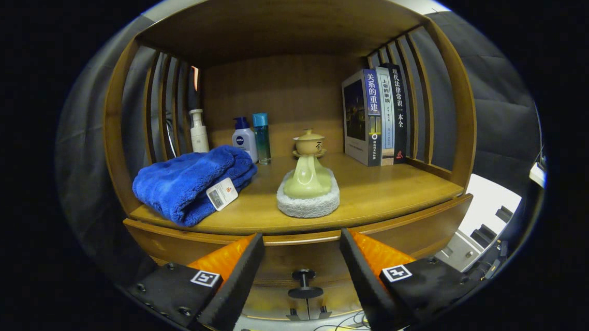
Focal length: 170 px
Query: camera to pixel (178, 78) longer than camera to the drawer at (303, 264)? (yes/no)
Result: yes
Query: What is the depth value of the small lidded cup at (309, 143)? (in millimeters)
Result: About 430 millimeters from the camera.
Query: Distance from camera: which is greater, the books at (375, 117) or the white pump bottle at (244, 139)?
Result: The white pump bottle is further.
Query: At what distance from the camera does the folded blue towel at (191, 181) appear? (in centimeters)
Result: I'd estimate 17.5 centimeters.
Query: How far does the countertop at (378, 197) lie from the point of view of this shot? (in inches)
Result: Approximately 8.3 inches.
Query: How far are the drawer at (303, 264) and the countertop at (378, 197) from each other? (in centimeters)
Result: Roughly 14.1 centimeters.
